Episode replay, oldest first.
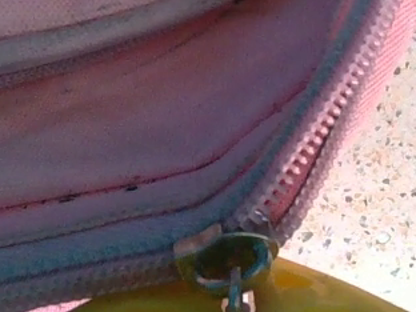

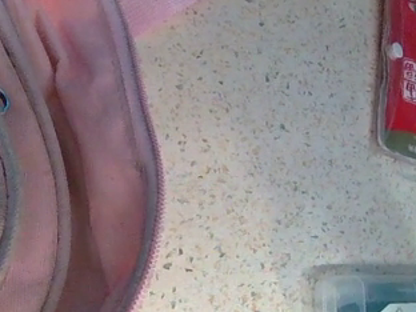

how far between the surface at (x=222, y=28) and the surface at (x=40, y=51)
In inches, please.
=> 5.3 inches
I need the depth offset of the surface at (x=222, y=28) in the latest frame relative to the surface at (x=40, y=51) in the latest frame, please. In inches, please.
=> 4.2 inches
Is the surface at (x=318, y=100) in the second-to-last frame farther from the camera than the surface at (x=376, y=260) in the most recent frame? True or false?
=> False
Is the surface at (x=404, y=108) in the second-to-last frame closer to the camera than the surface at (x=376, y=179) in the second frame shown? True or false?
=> True
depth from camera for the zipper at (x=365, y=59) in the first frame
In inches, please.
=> 3.5 inches
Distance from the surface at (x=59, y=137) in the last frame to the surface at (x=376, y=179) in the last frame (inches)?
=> 9.0 inches
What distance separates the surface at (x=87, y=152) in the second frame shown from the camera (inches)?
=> 7.8 inches
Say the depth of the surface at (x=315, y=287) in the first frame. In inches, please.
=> 3.1 inches
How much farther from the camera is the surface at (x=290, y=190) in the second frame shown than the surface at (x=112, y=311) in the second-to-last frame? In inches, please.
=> 9.4 inches
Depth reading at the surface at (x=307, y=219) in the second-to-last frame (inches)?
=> 7.4 inches
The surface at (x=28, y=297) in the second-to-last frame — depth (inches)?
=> 3.6 inches
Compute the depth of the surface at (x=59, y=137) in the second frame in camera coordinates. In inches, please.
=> 8.0 inches
